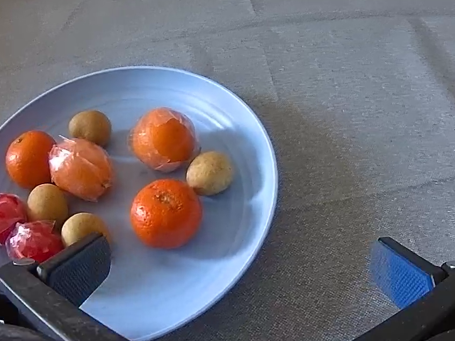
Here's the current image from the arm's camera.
Toward the brown round fruit at (91, 126): must the orange fruit at (165, 216) shift left or right in the frame?
Left.
Given a maximum jaw aperture of 7 cm, is the orange fruit at (165, 216) narrow enough to be grasped between the jaws?
Yes.
Considering only the image's vertical axis, to reach the brown round fruit at (91, 126), which way does the orange fruit at (165, 216) need to move?
Up.
